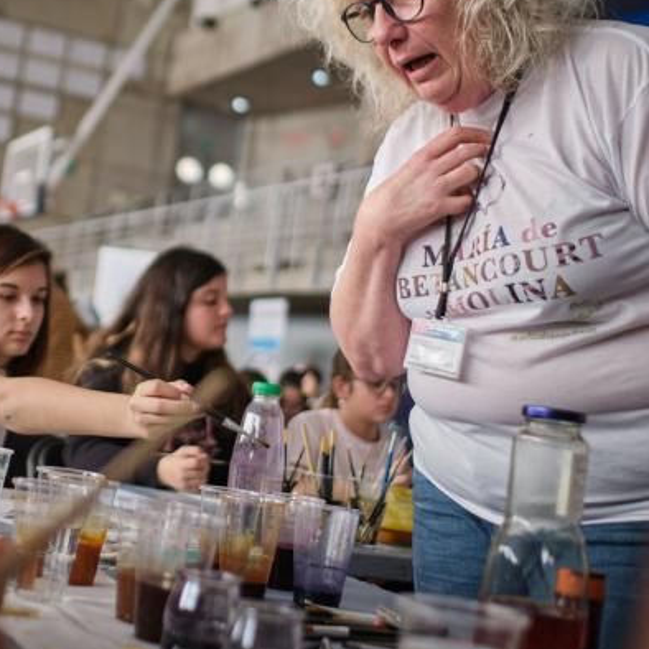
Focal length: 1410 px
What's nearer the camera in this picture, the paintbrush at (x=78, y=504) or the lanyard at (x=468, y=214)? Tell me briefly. The paintbrush, I think.
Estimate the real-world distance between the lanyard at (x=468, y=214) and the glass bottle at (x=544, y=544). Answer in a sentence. They're about 0.57 meters apart.
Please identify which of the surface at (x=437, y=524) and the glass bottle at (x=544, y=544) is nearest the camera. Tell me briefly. The glass bottle at (x=544, y=544).
